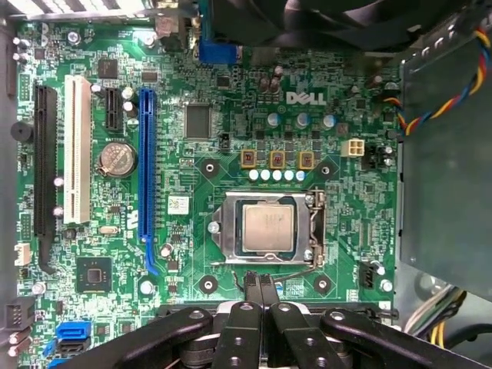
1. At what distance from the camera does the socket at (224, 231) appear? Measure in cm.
Approx. 19.5 centimetres
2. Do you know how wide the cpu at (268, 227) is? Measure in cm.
Approx. 3.2 centimetres
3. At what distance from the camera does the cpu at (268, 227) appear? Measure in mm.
Approx. 192 millimetres
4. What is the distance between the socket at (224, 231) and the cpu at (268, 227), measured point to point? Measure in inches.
Approx. 1.1 inches
